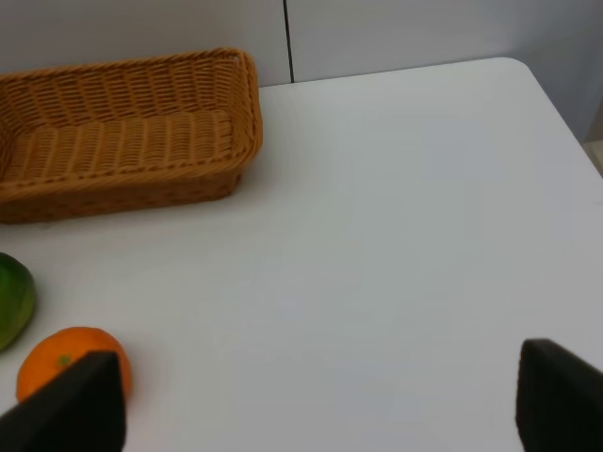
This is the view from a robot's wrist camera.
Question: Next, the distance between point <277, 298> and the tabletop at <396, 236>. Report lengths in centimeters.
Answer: 11.9 cm

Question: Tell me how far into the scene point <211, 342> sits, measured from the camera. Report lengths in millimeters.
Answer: 440 mm

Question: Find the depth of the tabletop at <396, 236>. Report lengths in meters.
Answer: 0.500 m

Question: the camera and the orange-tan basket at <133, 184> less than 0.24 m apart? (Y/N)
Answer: N

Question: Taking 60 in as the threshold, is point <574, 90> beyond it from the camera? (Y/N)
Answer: N

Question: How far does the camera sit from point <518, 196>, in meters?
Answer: 0.525 m

